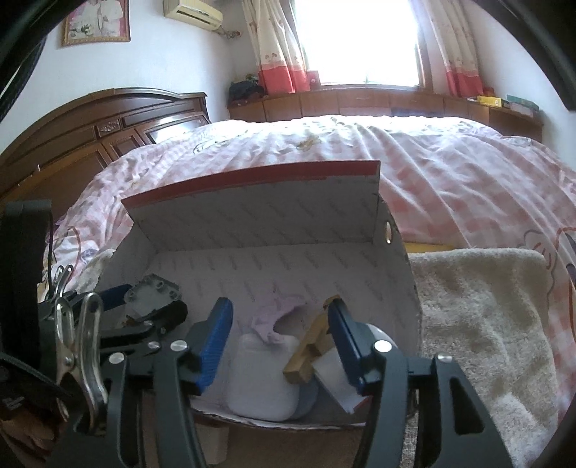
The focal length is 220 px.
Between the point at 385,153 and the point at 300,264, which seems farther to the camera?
the point at 385,153

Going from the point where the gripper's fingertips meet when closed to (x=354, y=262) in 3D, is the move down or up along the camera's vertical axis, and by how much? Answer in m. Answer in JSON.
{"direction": "up", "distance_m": 0.022}

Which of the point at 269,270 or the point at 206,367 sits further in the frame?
the point at 269,270

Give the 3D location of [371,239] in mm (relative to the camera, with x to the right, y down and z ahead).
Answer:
(90, -6, 201)

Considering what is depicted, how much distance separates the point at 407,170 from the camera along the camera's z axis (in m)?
0.269

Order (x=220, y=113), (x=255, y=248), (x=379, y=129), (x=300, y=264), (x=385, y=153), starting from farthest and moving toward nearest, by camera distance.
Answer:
(x=220, y=113) > (x=379, y=129) > (x=385, y=153) > (x=255, y=248) > (x=300, y=264)

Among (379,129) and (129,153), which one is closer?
(379,129)

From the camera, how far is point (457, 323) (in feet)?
0.405

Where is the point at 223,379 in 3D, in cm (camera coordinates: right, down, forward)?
(-4.1, 9.9, 13.9)

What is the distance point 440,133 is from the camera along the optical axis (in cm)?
35.3

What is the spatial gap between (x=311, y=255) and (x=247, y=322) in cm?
8.7

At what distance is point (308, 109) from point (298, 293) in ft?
7.308

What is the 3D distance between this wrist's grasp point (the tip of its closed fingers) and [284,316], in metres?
0.043

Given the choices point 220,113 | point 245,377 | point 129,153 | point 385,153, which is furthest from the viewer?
point 220,113

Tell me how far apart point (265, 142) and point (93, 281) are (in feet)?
1.420

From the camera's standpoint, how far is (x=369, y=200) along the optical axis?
0.167 meters

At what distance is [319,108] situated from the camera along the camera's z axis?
72.93 inches

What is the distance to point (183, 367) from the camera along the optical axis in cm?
6.7

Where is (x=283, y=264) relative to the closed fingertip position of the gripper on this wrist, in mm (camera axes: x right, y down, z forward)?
(3, -19, 80)

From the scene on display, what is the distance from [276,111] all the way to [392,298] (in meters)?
2.322

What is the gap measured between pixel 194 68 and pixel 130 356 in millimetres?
2234

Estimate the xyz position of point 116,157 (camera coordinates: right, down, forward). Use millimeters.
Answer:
(-824, -448, 826)

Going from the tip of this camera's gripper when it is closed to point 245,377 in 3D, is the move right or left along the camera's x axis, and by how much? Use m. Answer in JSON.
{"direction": "left", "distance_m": 0.020}

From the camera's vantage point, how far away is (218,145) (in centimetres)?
60.0

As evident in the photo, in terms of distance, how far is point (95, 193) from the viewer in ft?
1.526

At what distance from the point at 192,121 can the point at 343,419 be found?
6.147 feet

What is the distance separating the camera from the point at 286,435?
0.106 metres
